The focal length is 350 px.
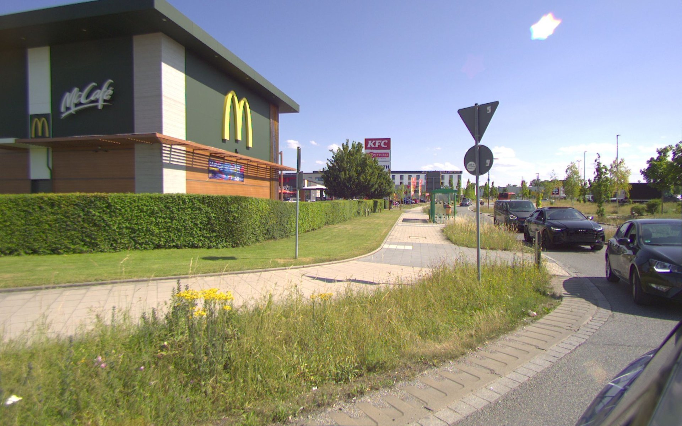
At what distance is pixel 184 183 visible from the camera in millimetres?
17384

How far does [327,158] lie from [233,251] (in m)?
22.0

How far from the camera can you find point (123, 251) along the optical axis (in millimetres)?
10161

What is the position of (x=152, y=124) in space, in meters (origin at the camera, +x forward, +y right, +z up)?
(15.96, -8.34, 3.68)

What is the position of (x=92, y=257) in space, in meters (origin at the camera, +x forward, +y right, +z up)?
(9.08, -6.27, -1.21)

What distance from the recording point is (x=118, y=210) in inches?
398

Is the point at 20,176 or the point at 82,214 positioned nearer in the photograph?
the point at 82,214

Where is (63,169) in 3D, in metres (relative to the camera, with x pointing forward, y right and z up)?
(17.23, -13.34, 1.86)

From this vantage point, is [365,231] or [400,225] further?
[400,225]

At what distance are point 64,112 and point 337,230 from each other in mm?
14277

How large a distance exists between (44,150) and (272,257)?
15.7 m

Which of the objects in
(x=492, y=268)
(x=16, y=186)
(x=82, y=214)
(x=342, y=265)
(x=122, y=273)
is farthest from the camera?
(x=16, y=186)

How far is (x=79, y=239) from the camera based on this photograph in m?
9.79

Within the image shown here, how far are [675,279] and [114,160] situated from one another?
19.4 m

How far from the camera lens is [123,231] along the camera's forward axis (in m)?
10.2

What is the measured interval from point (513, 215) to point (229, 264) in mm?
19158

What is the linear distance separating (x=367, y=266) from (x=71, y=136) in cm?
1428

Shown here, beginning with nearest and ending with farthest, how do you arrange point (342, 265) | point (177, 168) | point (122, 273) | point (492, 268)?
1. point (122, 273)
2. point (492, 268)
3. point (342, 265)
4. point (177, 168)

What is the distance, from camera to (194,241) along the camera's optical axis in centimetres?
1108

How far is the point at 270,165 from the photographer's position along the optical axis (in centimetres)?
2710

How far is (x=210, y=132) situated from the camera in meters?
19.5

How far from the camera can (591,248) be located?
14.0m

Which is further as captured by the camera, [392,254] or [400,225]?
[400,225]
